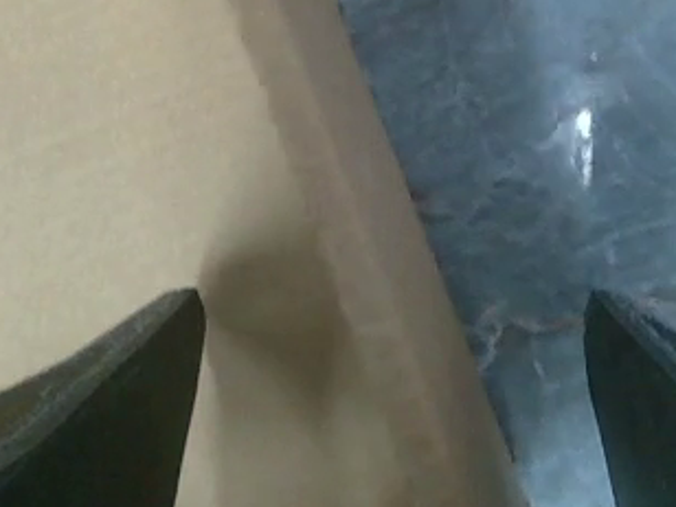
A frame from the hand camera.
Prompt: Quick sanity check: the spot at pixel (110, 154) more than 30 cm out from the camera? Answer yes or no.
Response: No.

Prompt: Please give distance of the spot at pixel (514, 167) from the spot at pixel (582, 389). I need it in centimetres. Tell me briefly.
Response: Around 4.2 cm.

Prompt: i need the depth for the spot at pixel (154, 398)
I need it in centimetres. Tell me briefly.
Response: About 12.6 cm.

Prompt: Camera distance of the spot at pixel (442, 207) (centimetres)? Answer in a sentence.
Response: It's about 15.1 cm away.

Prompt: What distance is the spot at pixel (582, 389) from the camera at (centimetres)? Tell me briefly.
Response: Approximately 15.4 cm.

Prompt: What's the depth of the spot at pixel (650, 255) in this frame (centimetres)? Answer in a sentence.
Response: The camera is 14.6 cm from the spot at pixel (650, 255).

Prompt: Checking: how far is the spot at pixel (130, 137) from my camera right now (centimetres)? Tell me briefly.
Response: Maybe 15.6 cm.

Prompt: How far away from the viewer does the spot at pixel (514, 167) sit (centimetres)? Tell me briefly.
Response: Looks like 14.7 cm.

